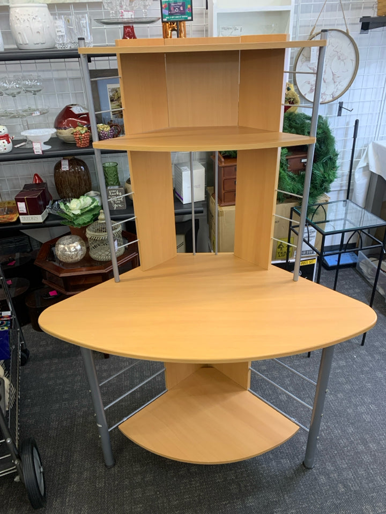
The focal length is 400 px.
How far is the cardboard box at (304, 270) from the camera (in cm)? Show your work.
Edge pixels: (271, 263), (316, 263)
Real span ≈ 31.3 cm
Span in the image = 316 - 271 = 45 px
Distance from the camera = focal length · real span / span in the image = 400 · 31.3 / 45 = 278.2 cm
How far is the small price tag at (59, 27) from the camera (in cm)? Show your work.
Edge pixels: (58, 18), (60, 35)
Real span ≈ 9.1 cm
Span in the image = √((60 - 58)² + (35 - 18)²) = 17 px
Distance from the camera = focal length · real span / span in the image = 400 · 9.1 / 17 = 214.1 cm
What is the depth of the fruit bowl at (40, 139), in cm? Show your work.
Edge pixels: (21, 133), (55, 132)
Real span ≈ 20.0 cm
Span in the image = √((55 - 21)² + (133 - 132)²) = 34 px
Distance from the camera = focal length · real span / span in the image = 400 · 20.0 / 34 = 235.3 cm
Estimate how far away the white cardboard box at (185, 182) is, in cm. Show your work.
Edge pixels: (189, 162), (189, 203)
Real span ≈ 26.9 cm
Span in the image = 203 - 162 = 41 px
Distance from the camera = focal length · real span / span in the image = 400 · 26.9 / 41 = 262.4 cm
